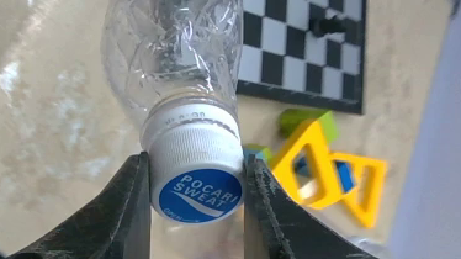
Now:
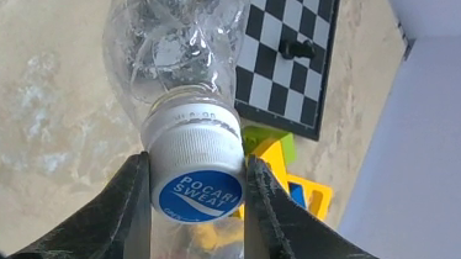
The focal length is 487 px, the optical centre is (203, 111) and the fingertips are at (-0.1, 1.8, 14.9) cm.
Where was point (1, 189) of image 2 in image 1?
[49, 198]
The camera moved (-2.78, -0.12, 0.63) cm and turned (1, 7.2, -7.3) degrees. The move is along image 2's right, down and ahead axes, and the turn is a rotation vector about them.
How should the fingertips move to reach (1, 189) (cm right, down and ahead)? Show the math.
In image 1: (49, 198)
Lens distortion: small
Corrected for the turn = (49, 198) rotated by (-1, -7.2, 7.3) degrees = (-33, 186)
Parallax in x = -33 - 1 = -34 px
Pixels from centre = -33 - 203 = -236 px
Depth = (focal length * move right - pixels from centre * move ahead) / parallax = (487 * (-2.78) - (-236) * 0.63) / (-34) = (-1353.86 - (-148.68)) / (-34) = -1205.18 / (-34) = 35.4 cm
Right of the camera = (x - centre x) * depth / focal length = (1 - 203) * 35.4 / 487 = -14.7 cm
Down from the camera = (y - centre y) * depth / focal length = (189 - 111) * 35.4 / 487 = 5.7 cm
Offset = (right, down, depth) - fingertips = (-14.7, 5.7, 35.4) - (-0.1, 1.8, 14.9) = (-14.6, 3.9, 20.5) cm
Between the fingers? no
